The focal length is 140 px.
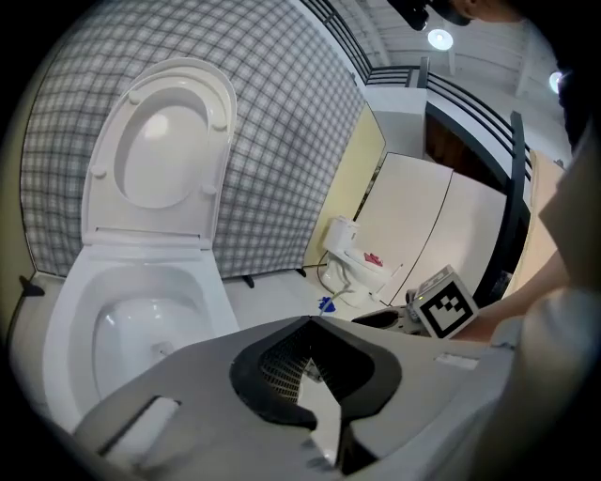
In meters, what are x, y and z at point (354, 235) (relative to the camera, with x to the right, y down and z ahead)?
(0.478, -0.060, 1.250)

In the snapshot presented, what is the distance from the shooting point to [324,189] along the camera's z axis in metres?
1.069

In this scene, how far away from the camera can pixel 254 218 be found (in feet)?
2.585

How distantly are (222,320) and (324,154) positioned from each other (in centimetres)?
106.6

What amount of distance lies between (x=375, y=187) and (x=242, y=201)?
63.74 inches

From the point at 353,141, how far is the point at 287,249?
1.082m

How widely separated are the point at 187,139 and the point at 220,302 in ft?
1.366

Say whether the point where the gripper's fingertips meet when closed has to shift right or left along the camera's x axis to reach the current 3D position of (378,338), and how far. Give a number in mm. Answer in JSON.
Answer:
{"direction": "right", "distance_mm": 32}

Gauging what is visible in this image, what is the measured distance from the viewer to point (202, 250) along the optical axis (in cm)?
37.1

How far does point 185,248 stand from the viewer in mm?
323

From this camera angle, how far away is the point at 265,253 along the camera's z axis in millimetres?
968

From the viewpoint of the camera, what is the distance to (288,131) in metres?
0.660

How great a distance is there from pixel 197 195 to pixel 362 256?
113.4 centimetres

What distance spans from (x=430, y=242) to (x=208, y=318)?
1.861 m

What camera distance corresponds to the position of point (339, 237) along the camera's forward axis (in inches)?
46.25

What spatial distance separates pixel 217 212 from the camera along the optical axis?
376 millimetres

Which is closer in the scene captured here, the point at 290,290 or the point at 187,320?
the point at 187,320

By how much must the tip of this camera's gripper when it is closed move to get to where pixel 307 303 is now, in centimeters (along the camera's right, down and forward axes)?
(3.1, 40.0, 87.5)

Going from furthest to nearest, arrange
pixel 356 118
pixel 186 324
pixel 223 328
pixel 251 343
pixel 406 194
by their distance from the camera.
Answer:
pixel 406 194, pixel 356 118, pixel 186 324, pixel 223 328, pixel 251 343

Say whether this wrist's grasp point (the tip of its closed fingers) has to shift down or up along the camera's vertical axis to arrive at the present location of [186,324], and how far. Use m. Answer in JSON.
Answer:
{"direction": "down", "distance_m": 0.176}

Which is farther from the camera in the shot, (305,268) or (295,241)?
(305,268)

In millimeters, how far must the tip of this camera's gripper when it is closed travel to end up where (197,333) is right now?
389

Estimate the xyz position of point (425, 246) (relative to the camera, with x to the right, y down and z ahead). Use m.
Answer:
(1.342, 0.051, 1.254)

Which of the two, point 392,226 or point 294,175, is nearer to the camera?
point 294,175

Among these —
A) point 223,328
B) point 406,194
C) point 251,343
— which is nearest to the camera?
point 251,343

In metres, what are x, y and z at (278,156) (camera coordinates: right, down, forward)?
(-0.130, -0.468, 0.701)

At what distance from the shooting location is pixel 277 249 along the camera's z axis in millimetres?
1030
